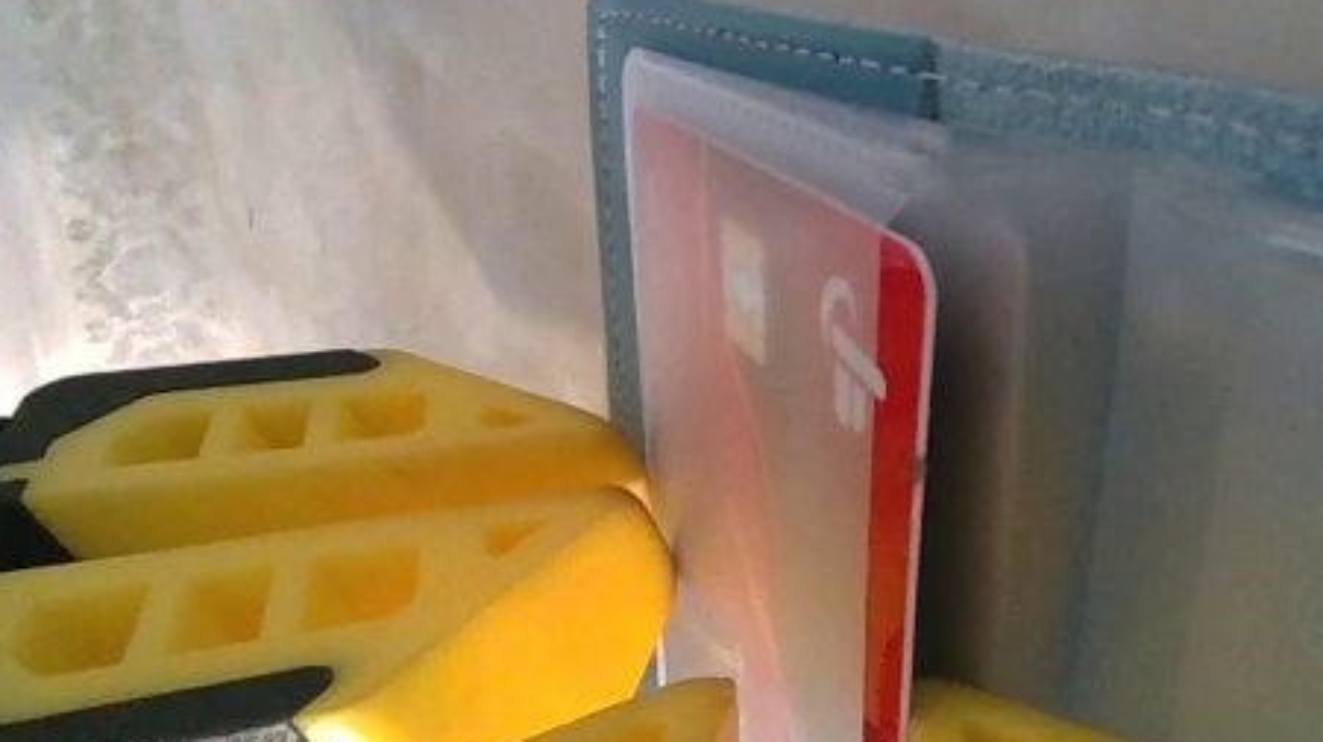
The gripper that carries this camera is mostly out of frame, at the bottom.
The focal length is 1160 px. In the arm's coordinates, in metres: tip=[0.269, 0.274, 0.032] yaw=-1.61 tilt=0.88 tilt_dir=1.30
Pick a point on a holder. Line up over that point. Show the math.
Holder: pixel (1192, 130)
Where the gripper would land: (841, 725)
Error right in the image ≈ 0.017 m
Error up in the image ≈ 0.049 m
Image right, in the arm's axes = (cos(yaw), sin(yaw)) = (cos(-1.61), sin(-1.61)) = (-0.039, -0.999)
Image up, in the arm's axes = (-sin(yaw), cos(yaw)) = (0.999, -0.039)
Move = error right × image right + error up × image up = 0.017 × (-0.039, -0.999) + 0.049 × (0.999, -0.039) = (0.048, -0.019) m
Goal = tip + move = (0.269, 0.274) + (0.048, -0.019) = (0.317, 0.255) m
Distance to move = √(0.048² + (-0.019)²) = 0.052 m
Already lined up (within 0.02 m)? 0.052 ≥ 0.02, so no
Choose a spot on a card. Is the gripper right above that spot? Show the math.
Card: pixel (887, 438)
Where the gripper would land: (841, 725)
Error right in the image ≈ 0.007 m
Error up in the image ≈ 0.027 m
Image right, in the arm's axes = (cos(yaw), sin(yaw)) = (cos(-1.61), sin(-1.61)) = (-0.039, -0.999)
Image up, in the arm's axes = (-sin(yaw), cos(yaw)) = (0.999, -0.039)
Move = error right × image right + error up × image up = 0.007 × (-0.039, -0.999) + 0.027 × (0.999, -0.039) = (0.027, -0.008) m
Goal = tip + move = (0.269, 0.274) + (0.027, -0.008) = (0.296, 0.266) m
Distance to move = √(0.027² + (-0.008)²) = 0.028 m
Lined up (within 0.02 m)? 0.028 ≥ 0.02, so no
